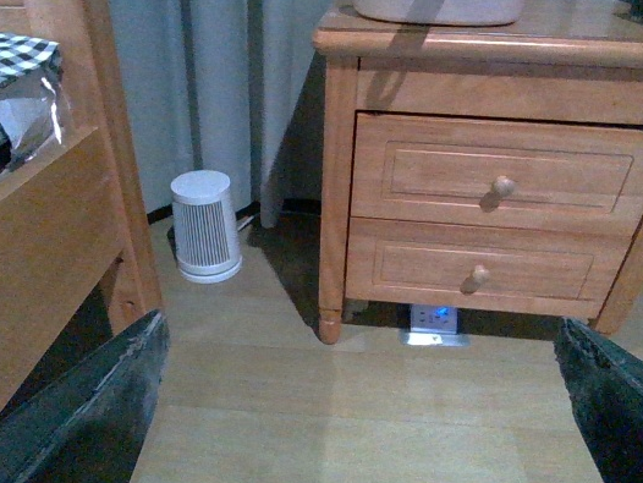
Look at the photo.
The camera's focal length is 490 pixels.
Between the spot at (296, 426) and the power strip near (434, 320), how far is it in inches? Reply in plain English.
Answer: Straight line: 11.7 in.
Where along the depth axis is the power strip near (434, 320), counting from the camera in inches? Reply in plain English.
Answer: I'd estimate 32.9 in.
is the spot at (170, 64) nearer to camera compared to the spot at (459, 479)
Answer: nope
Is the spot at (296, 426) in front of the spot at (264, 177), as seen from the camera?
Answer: yep
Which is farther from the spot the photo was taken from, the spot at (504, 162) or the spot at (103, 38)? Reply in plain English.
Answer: The spot at (504, 162) is farther.
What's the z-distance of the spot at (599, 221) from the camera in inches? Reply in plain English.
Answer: It's 25.1 in away.
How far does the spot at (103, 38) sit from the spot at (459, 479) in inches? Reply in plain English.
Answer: They're about 26.5 in apart.
